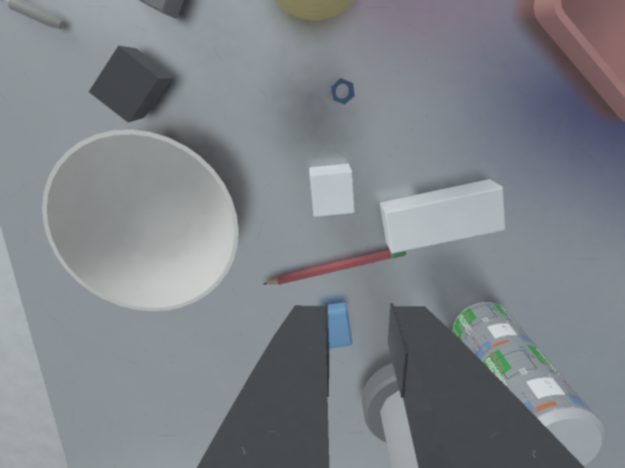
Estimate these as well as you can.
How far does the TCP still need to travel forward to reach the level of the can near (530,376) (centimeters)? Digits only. 13.7
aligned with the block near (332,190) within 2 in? yes
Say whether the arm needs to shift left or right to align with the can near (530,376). right
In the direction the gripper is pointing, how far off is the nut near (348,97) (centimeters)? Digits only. 22.8
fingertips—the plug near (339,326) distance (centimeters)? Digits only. 26.5
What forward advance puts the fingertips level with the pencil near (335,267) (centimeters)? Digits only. 22.6
